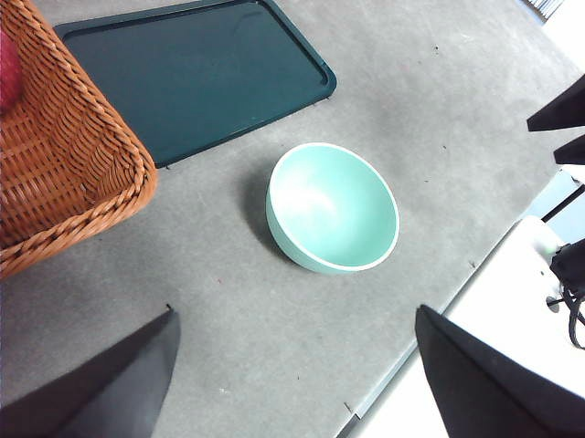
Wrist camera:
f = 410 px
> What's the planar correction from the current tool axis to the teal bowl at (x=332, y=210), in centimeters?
Right by 3.2 cm / down by 6.5 cm
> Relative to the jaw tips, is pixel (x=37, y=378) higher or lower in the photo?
Lower
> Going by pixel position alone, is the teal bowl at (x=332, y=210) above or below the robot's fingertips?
Above
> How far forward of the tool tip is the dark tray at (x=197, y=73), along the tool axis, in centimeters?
33.6 cm
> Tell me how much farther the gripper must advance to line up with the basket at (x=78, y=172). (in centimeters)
20.0 cm
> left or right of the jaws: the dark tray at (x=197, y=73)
Left
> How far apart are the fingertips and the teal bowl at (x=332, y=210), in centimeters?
29.5 cm
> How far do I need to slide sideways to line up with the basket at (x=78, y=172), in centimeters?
Left by 16.7 cm
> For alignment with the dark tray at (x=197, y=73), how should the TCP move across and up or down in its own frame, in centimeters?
Left by 10.3 cm / up by 6.2 cm
